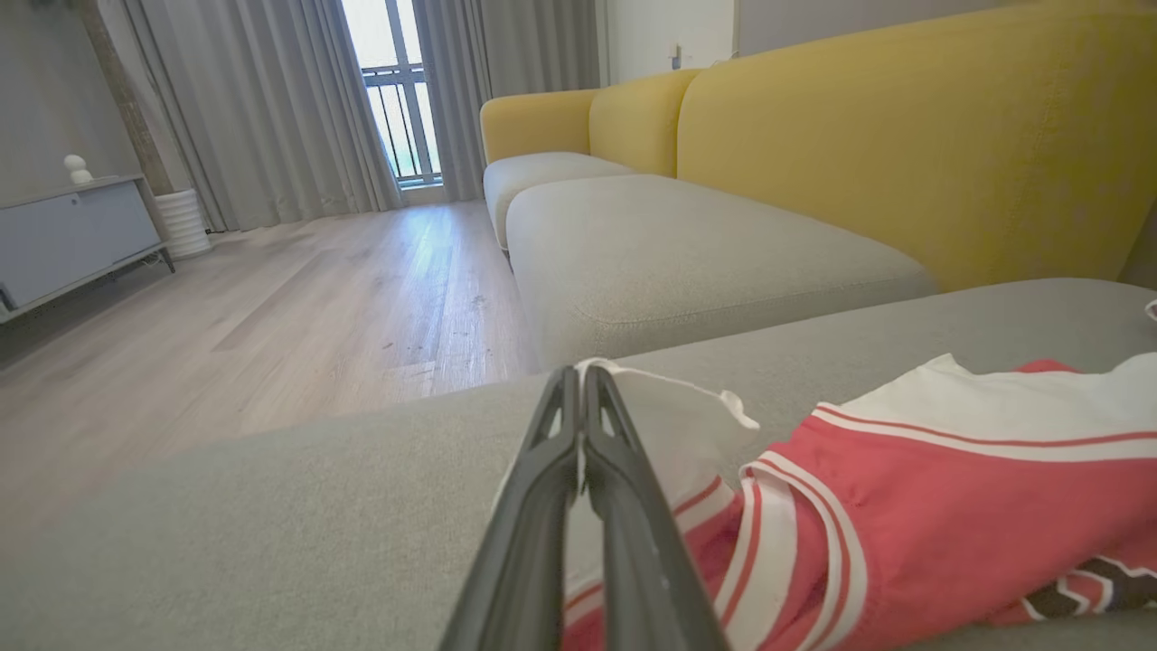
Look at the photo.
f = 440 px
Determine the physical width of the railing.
1.3 ft

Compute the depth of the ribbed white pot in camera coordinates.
7.9 ft

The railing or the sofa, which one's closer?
the sofa

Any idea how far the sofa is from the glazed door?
11.3 ft

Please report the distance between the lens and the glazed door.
10.0 ft

